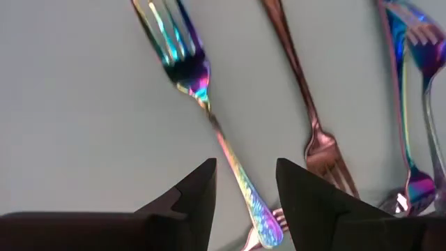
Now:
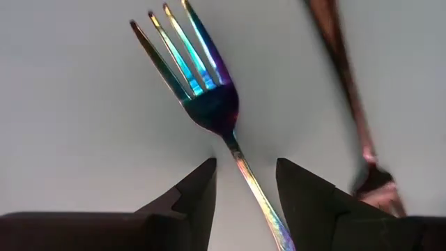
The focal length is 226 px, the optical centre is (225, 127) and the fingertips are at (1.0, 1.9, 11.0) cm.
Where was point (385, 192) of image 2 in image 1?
[329, 151]
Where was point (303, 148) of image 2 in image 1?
[262, 111]
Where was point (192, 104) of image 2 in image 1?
[173, 70]
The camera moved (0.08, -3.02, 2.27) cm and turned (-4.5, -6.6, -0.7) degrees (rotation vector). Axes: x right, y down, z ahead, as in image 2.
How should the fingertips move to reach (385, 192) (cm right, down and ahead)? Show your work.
Same point in image 1: (329, 151)
Lens distortion: small
Without the rotation = (329, 151) rotated by (4.5, 6.6, 0.7) degrees = (362, 136)
Disparity in y = 136 - 192 = -56 px
Pixels from centre = 136 - 127 = 9 px
Depth = (focal length * move down - pixels from centre * move ahead) / disparity = (226 * (-3.02) - 9 * 2.27) / (-56) = (-682.52 - 20.43) / (-56) = -702.95 / (-56) = 12.6 cm
Right of the camera = (x - centre x) * depth / focal length = (385 - 225) * 12.6 / 226 = 8.9 cm
Down from the camera = (y - centre y) * depth / focal length = (192 - 127) * 12.6 / 226 = 3.6 cm
Offset = (right, down, depth) - fingertips = (8.9, 3.6, 12.6) - (1.0, 1.9, 11.0) = (7.9, 1.7, 1.6) cm
Between the fingers? no
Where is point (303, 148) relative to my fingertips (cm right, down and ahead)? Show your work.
Same point in image 1: (262, 111)
Lens distortion: small
Without the rotation = (262, 111) rotated by (4.5, 6.6, 0.7) degrees = (290, 93)
Disparity in y = 93 - 148 = -55 px
Pixels from centre = 93 - 127 = -34 px
Depth = (focal length * move down - pixels from centre * move ahead) / disparity = (226 * (-3.02) - (-34) * 2.27) / (-55) = (-682.52 - (-77.18)) / (-55) = -605.34 / (-55) = 11.0 cm
Right of the camera = (x - centre x) * depth / focal length = (303 - 225) * 11.0 / 226 = 3.8 cm
Down from the camera = (y - centre y) * depth / focal length = (148 - 127) * 11.0 / 226 = 1.0 cm
Offset = (right, down, depth) - fingertips = (3.8, 1.0, 11.0) - (1.0, 1.9, 11.0) = (2.8, -0.9, 0.0) cm
Between the fingers? maybe
